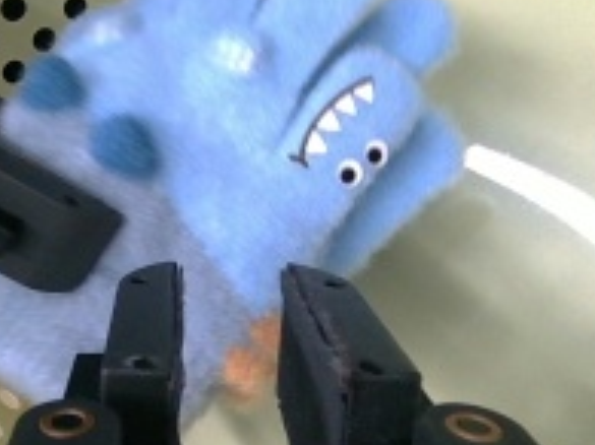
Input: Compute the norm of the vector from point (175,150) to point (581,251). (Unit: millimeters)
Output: The distance is about 111 millimeters.
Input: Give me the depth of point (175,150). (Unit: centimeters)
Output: Depth: 13.8 centimeters.
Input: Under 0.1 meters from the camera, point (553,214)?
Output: No.
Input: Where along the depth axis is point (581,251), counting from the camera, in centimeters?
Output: Depth: 18.7 centimeters.
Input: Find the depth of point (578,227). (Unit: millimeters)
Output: Roughly 190 millimeters.
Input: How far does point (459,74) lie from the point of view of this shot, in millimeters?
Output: About 222 millimeters.
